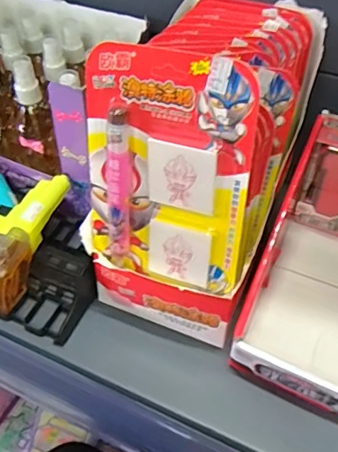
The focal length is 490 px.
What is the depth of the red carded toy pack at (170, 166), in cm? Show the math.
Opposite edges: (172, 49), (172, 283)
Real size ≈ 15.9 cm
Apparent size = 283 - 49 = 234 px
Depth = focal length × real size / apparent size = 490 × 15.9 / 234 = 33.3 cm
